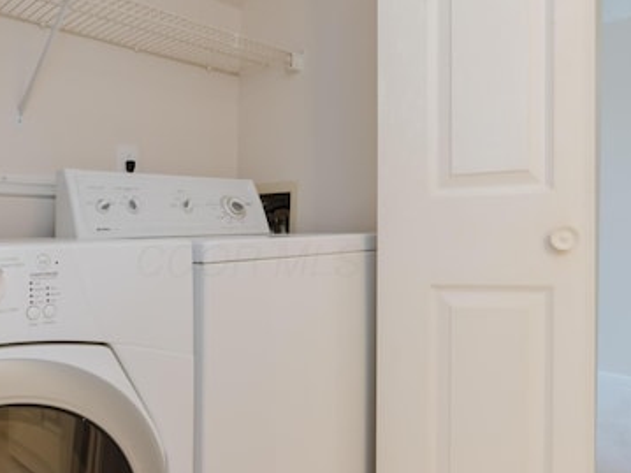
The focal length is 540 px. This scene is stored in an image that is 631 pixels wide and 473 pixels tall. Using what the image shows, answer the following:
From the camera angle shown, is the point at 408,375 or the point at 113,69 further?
the point at 113,69

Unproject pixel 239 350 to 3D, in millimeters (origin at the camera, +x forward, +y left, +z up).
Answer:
(1000, 146, -218)

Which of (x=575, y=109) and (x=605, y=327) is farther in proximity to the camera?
(x=605, y=327)

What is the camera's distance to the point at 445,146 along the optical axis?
4.03 feet

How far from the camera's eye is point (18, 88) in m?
1.37

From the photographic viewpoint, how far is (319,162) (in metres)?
1.84

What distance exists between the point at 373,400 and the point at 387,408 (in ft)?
0.32

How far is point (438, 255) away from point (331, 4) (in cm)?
103

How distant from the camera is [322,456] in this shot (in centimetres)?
119

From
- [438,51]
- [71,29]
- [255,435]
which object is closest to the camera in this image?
[255,435]

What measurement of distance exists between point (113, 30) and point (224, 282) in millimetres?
1000

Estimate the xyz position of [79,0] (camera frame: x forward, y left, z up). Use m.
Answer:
(1.41, 0.64, 0.64)

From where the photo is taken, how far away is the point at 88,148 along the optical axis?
153cm

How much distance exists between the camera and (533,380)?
3.81 ft

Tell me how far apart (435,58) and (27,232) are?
1105 mm

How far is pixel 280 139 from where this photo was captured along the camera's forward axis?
6.29ft

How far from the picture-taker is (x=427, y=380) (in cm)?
123

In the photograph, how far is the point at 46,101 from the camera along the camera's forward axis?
1.43 meters

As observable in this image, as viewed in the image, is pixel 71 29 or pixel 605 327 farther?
pixel 605 327

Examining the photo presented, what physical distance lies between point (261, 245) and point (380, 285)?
36 cm

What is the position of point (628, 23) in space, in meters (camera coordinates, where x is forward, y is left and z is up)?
(3.45, -1.79, 1.23)

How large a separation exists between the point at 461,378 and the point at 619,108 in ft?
9.41

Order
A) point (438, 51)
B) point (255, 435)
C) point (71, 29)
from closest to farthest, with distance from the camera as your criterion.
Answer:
point (255, 435)
point (438, 51)
point (71, 29)
